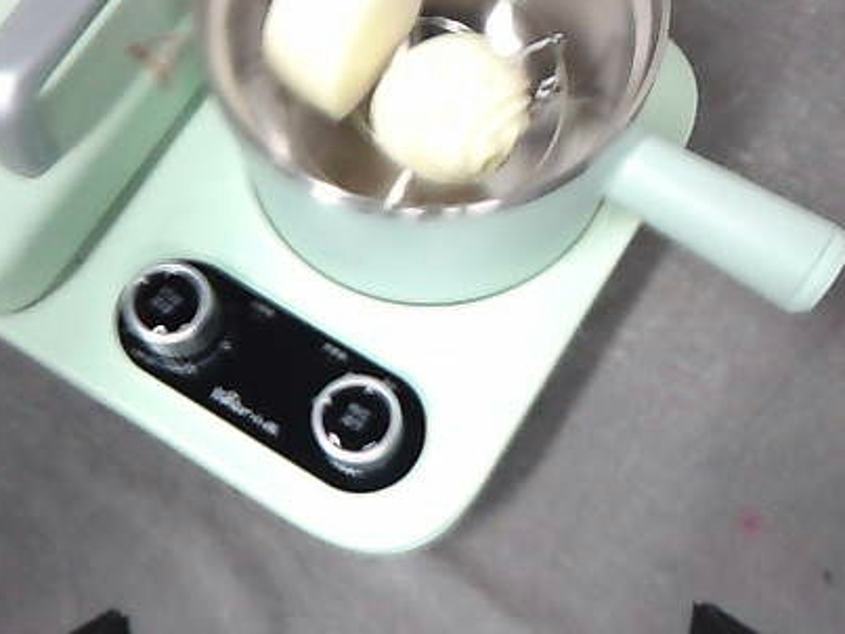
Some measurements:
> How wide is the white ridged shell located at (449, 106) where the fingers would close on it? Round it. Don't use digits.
Five centimetres
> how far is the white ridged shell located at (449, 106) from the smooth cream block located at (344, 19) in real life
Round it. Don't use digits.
Five centimetres
